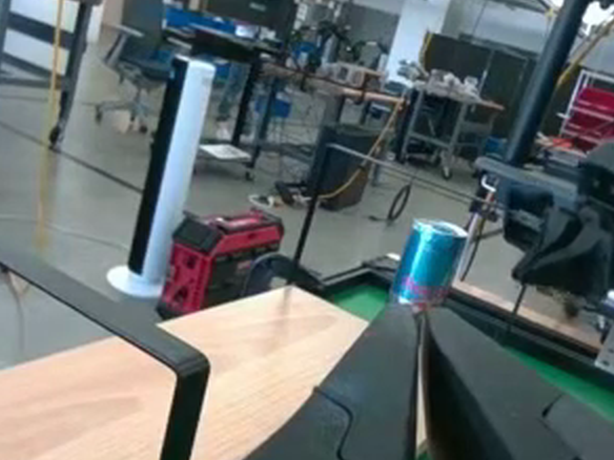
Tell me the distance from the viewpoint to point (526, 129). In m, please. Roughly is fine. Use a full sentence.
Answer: In camera coordinates, point (526, 129) has a depth of 0.81 meters.
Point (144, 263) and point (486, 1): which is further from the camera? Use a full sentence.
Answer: Of point (144, 263) and point (486, 1), the more remote from the camera is point (486, 1).
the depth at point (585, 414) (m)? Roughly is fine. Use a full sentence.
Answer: The estimated depth of point (585, 414) from the camera is 0.07 meters.
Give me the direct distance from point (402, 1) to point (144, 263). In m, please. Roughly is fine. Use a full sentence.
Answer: In the real scene, point (402, 1) and point (144, 263) are separated by 3.23 meters, point to point.
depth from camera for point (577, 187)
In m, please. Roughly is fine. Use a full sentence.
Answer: Seen from the camera, point (577, 187) lies at a depth of 0.57 meters.
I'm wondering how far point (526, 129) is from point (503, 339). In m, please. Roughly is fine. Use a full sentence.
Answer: distance from point (503, 339) to point (526, 129) is roughly 0.26 meters
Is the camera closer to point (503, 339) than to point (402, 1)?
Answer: yes
